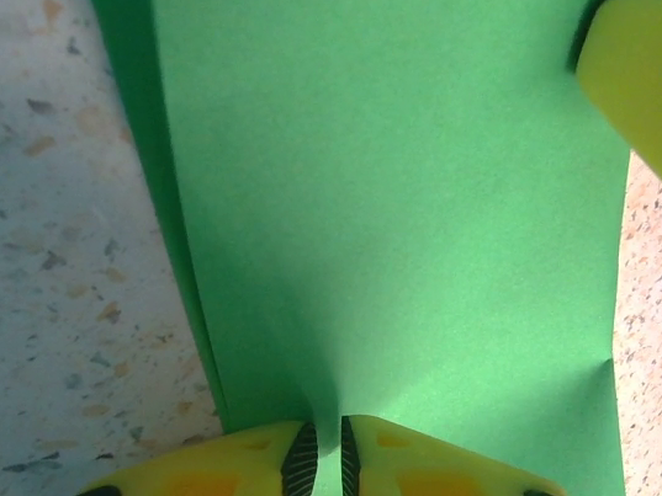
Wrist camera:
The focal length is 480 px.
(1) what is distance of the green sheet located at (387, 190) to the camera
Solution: 0.078 metres
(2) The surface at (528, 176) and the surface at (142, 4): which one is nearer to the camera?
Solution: The surface at (142, 4)
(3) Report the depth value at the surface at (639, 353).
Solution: 0.151 metres
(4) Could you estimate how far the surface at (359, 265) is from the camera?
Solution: 0.080 metres
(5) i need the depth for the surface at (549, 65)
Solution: 0.085 metres
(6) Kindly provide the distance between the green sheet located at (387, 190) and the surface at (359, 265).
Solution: 0.013 metres
